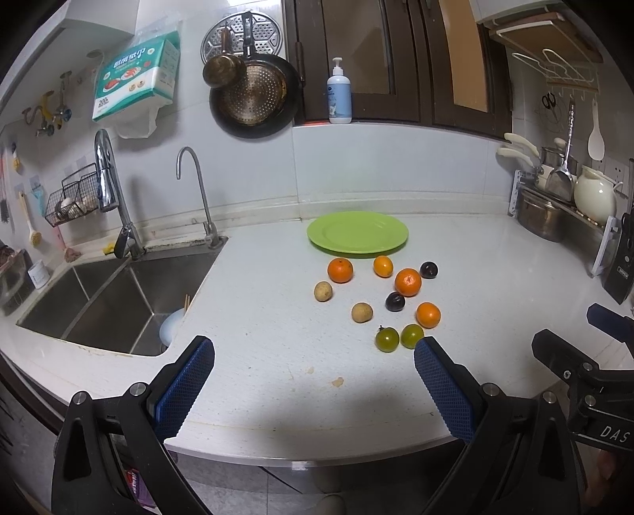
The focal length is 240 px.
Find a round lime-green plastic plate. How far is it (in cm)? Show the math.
Pixel: (358, 233)
Endpoints: (306, 234), (408, 234)
Apparent size = 408 - 306 = 102 px
Real size ≈ 21.5 cm
Depth = focal length × real size / apparent size = 240 × 21.5 / 102 = 50.6 cm
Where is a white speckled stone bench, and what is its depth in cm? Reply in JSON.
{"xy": [258, 317], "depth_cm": 32.6}
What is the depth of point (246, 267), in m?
0.445
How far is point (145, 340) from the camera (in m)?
0.545
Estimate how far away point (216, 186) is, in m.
0.589
